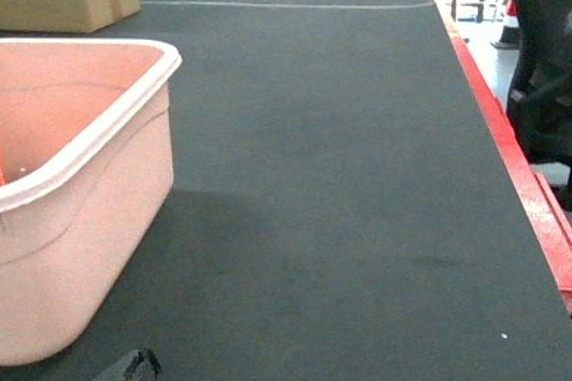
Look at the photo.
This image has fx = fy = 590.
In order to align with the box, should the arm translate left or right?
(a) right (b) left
b
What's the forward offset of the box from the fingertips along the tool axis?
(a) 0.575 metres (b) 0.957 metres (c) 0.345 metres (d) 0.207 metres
d
